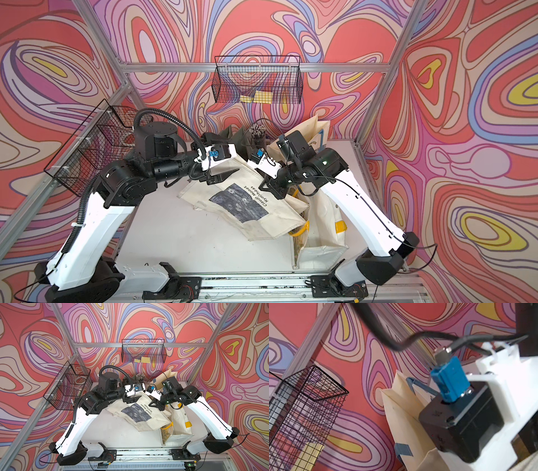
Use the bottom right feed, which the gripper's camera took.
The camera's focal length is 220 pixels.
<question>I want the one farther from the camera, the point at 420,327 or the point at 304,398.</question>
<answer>The point at 420,327.</answer>
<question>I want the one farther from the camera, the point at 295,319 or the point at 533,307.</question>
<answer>The point at 295,319.</answer>
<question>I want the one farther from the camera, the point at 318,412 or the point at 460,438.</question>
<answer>The point at 318,412.</answer>
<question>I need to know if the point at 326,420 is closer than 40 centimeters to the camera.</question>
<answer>No.</answer>
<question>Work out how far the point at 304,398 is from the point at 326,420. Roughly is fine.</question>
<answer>Roughly 8 centimeters.</answer>
